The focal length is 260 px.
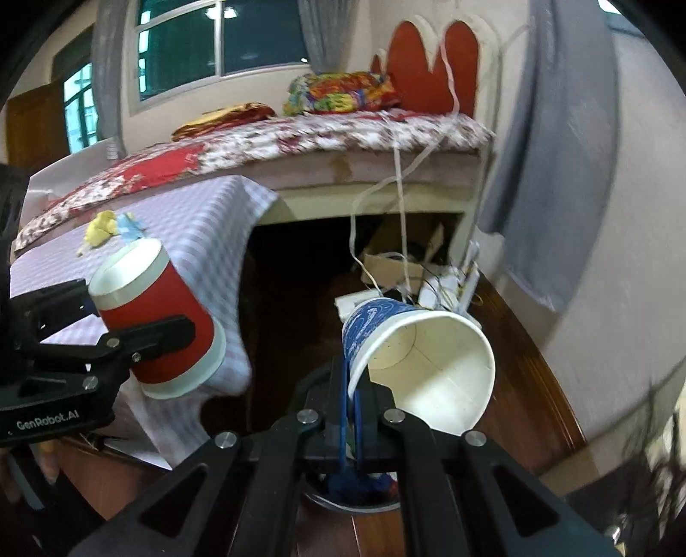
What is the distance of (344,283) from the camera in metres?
0.917

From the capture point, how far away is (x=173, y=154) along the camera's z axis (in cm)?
54.0

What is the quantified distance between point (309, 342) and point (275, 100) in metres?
2.013

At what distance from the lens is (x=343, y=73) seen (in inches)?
44.48

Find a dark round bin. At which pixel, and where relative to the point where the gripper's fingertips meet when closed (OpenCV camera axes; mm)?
[364,509], offset (21, 216, 105)

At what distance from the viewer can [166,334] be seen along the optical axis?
0.345 feet

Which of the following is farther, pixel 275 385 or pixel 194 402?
pixel 275 385

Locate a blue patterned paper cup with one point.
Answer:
(428, 369)

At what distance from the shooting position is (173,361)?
121 mm

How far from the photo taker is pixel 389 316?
11.0cm

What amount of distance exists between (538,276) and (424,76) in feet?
3.235

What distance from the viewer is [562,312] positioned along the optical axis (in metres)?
0.492

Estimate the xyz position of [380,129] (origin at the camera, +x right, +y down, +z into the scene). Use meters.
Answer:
(0.090, -0.427, 0.575)

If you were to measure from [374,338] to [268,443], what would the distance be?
0.183 feet

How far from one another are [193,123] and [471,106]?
1238 mm

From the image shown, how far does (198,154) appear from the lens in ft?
1.751

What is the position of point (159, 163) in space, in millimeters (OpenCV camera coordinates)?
(-515, -365, 527)

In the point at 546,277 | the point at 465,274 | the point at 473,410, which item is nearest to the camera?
the point at 473,410

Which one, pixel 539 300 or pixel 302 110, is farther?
pixel 302 110
